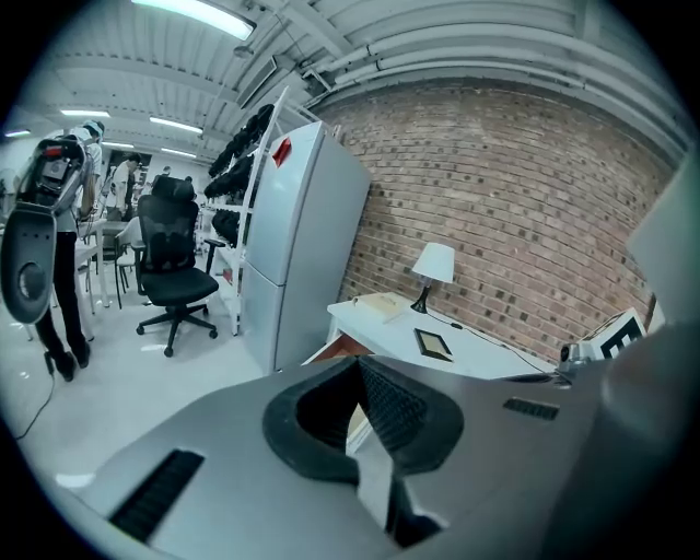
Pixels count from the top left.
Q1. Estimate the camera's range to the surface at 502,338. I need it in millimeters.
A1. 702 millimeters

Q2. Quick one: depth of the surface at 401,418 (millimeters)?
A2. 63 millimeters

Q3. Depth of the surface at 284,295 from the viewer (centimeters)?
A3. 85.8 centimeters

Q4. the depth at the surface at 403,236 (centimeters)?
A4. 103.6 centimeters

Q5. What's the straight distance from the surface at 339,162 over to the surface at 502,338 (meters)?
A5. 1.336 meters

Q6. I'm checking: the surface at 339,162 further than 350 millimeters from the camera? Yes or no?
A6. yes

